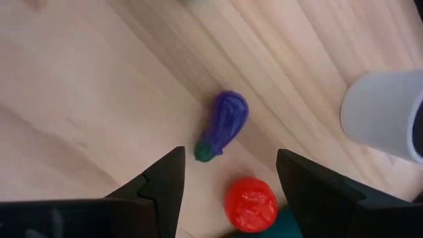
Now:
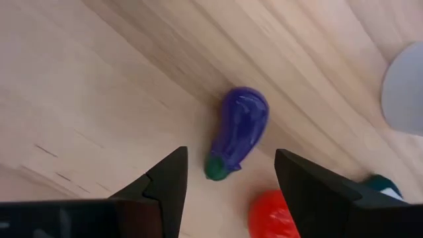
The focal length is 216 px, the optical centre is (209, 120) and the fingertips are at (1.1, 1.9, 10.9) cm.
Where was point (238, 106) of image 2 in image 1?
[225, 105]
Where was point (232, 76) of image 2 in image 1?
[223, 82]
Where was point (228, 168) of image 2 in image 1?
[213, 152]
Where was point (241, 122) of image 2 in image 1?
[226, 118]
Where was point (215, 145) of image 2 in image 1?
[204, 134]
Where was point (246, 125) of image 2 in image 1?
[229, 121]
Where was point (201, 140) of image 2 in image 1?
[194, 128]
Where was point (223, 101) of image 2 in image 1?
[213, 100]
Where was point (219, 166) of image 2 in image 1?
[206, 150]
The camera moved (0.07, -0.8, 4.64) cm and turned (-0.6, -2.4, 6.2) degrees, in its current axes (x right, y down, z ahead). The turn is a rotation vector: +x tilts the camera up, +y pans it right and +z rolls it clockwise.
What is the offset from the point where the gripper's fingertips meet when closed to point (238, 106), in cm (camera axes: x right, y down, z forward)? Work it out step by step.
Match in image 1: (225, 105)
Lens distortion: small
Without the rotation = (225, 105) rotated by (0.6, 2.4, -6.2) degrees = (232, 101)
Disparity in x = 232 - 238 = -6 px, too small to triangulate
Estimated depth ≈ 14.5 cm
Right of the camera = (x - centre x) · depth / focal length = (238 - 209) · 14.5 / 216 = 1.9 cm
Down from the camera = (y - centre y) · depth / focal length = (106 - 120) · 14.5 / 216 = -0.9 cm
From the fingertips = (right, down, depth) - fingertips = (1.9, -0.9, 14.5) - (1.1, 1.9, 10.9) = (0.8, -2.8, 3.6) cm
Would closing now pinch that exact spot? no
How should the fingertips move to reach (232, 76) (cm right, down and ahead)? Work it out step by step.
Match in image 1: (223, 82)
Lens distortion: small
Without the rotation = (223, 82) rotated by (0.6, 2.4, -6.2) degrees = (228, 78)
Disparity in x = 228 - 232 = -4 px, too small to triangulate
Estimated depth ≈ 16.8 cm
Right of the camera = (x - centre x) · depth / focal length = (232 - 209) · 16.8 / 216 = 1.8 cm
Down from the camera = (y - centre y) · depth / focal length = (76 - 120) · 16.8 / 216 = -3.4 cm
From the fingertips = (right, down, depth) - fingertips = (1.8, -3.4, 16.8) - (1.1, 1.9, 10.9) = (0.7, -5.3, 5.9) cm
Would closing now pinch that exact spot? no
